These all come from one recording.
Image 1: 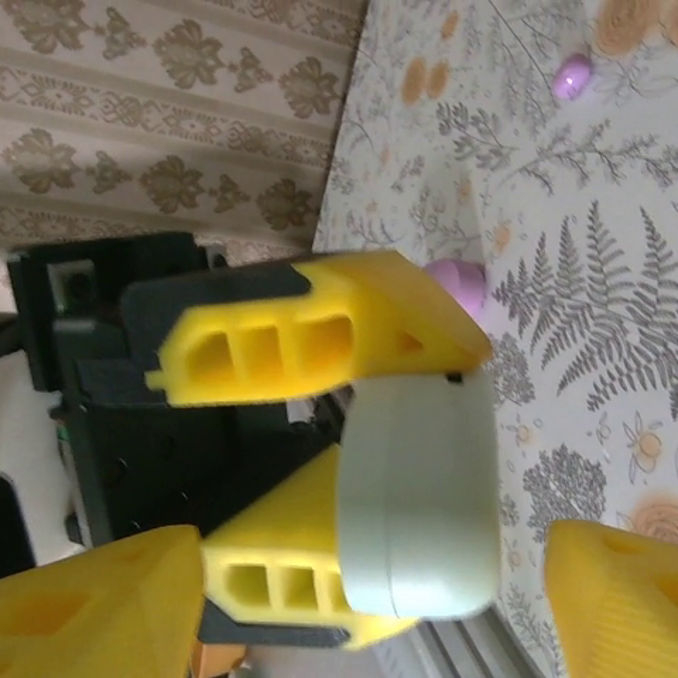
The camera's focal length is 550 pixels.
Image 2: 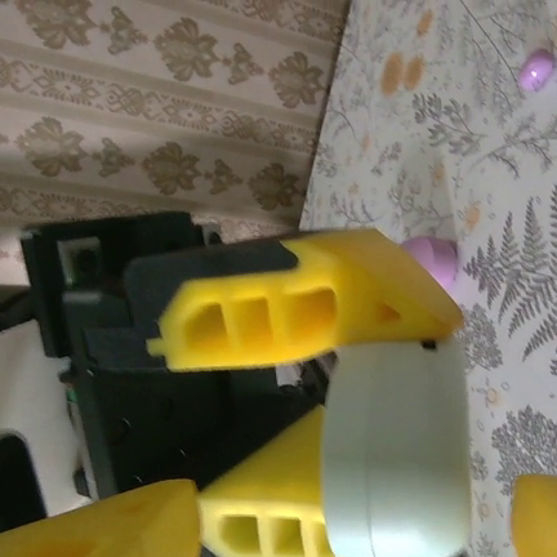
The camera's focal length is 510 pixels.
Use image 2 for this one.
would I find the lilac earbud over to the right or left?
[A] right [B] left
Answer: [A]
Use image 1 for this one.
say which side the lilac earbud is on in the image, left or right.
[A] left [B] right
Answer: [B]
